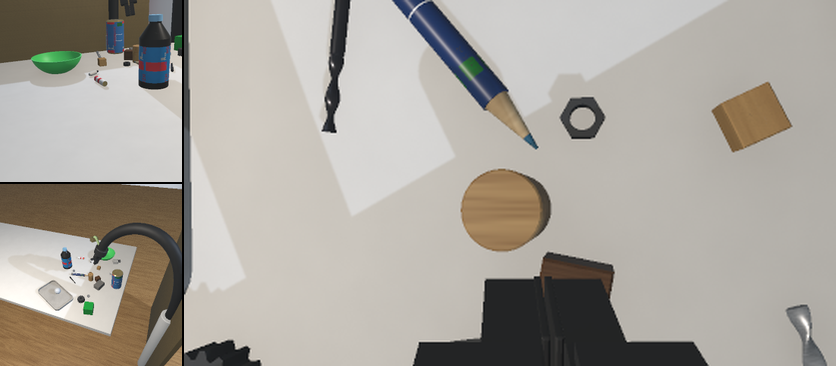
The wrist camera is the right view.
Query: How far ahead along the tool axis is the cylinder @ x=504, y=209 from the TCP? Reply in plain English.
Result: Close to 10cm.
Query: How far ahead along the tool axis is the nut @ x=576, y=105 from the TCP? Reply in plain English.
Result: Close to 15cm.
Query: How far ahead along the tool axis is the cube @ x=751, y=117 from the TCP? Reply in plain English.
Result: Close to 12cm.
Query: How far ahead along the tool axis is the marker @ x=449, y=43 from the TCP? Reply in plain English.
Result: Close to 16cm.
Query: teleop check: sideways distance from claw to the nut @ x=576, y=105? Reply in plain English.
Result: Something like 3cm right.
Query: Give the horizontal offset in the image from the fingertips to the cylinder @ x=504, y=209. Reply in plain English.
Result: 1cm left, more or less.
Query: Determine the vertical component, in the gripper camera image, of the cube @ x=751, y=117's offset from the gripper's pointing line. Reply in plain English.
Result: 3cm up relative to the gripper axis.
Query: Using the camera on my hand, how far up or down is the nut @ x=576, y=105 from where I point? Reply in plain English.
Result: Move 3cm up.
